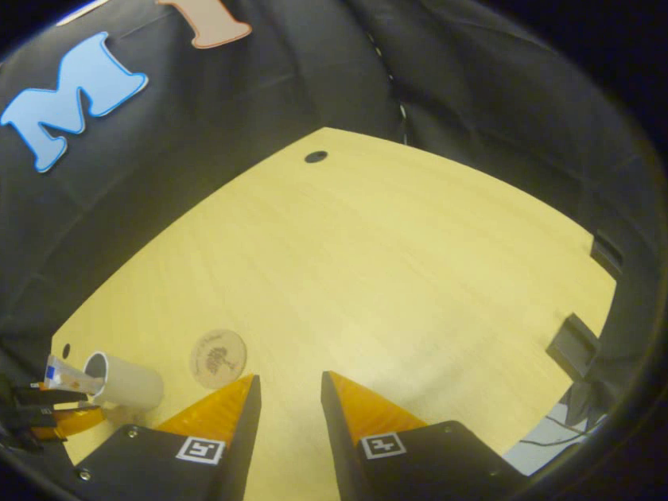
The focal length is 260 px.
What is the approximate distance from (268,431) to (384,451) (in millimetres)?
198

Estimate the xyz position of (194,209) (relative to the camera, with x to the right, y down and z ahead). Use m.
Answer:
(-0.336, -0.127, 0.578)

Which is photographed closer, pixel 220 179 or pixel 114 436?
pixel 114 436

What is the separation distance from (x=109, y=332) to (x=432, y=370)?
548 millimetres

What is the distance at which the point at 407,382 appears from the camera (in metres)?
0.202

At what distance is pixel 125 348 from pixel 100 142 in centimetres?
50.1

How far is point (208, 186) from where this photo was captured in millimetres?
590

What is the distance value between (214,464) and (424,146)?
91.4 centimetres

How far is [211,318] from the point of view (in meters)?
0.310

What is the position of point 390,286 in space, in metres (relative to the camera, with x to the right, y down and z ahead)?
(0.063, 0.042, 0.281)

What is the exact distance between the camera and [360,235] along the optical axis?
34.9 centimetres

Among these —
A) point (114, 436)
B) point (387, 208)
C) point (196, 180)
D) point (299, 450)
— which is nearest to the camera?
point (114, 436)

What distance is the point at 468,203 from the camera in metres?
0.338

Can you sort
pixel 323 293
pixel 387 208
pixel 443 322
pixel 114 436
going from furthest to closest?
pixel 387 208, pixel 323 293, pixel 443 322, pixel 114 436

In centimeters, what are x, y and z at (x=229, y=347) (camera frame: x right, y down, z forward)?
(-11.9, 12.8, 26.8)

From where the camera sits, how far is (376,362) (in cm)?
22.5

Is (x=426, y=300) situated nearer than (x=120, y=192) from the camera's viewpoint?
Yes

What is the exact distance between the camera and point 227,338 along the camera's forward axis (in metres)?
0.278

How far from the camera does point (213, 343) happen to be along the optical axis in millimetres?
278

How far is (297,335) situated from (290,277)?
9.3 centimetres

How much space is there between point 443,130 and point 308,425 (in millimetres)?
828

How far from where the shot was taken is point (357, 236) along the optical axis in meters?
0.350

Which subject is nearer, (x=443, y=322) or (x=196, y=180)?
(x=443, y=322)
